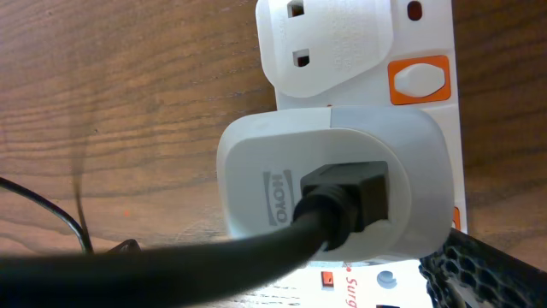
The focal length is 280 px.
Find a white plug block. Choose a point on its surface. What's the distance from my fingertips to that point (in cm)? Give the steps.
Where the fingertips would meet: at (270, 254), depth ≈ 9.5 cm
White plug block: at (326, 37), depth ≈ 10.0 cm
Ahead = object depth − fingertip depth = 10.0 − 9.5 = 0.5 cm
Right of the fingertips ≈ 2.0 cm
Down from the fingertips ≈ -7.7 cm
Straight-line distance = √(ahead² + right² + down²) = √(0.5² + 2.0² + (-7.7)²) = 8.0 cm
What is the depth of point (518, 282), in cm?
6.0
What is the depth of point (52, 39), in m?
0.185
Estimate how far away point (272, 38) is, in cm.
10.6
